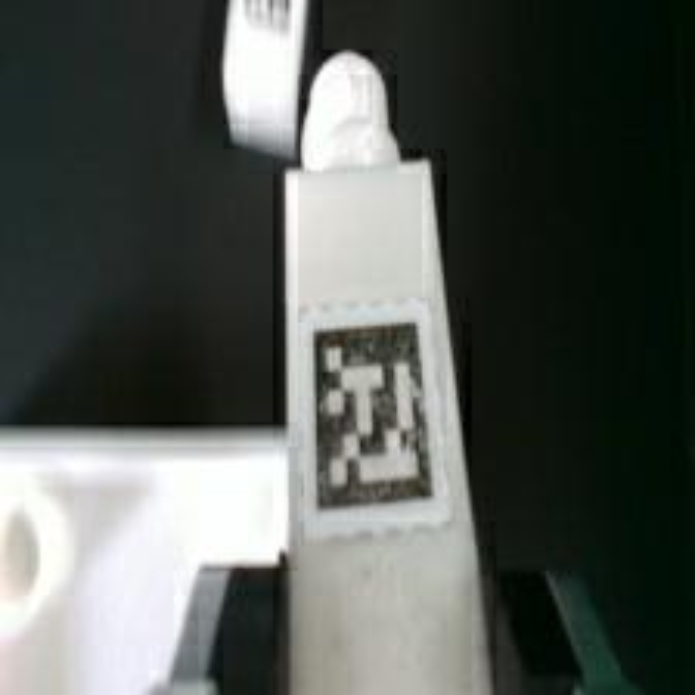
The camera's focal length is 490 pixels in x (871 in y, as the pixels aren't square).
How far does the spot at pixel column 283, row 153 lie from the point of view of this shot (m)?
Roughly 0.239 metres from the viewpoint.
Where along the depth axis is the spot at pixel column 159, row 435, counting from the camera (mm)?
224 millimetres, roughly.
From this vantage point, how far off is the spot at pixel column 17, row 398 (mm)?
The camera is 217 millimetres from the spot at pixel column 17, row 398.
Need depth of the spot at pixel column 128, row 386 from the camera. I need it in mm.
224 millimetres or so.
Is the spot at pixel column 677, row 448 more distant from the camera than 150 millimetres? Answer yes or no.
Yes.
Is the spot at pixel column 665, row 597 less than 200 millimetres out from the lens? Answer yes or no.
No.
